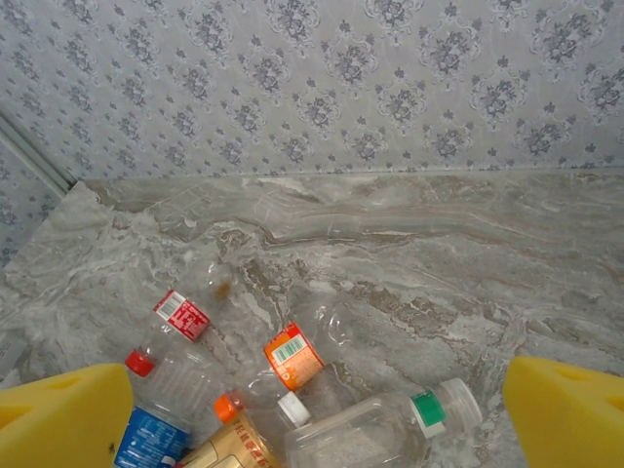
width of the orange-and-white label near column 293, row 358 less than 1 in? nope
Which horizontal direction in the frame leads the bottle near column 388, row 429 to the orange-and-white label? left
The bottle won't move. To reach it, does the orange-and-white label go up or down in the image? down
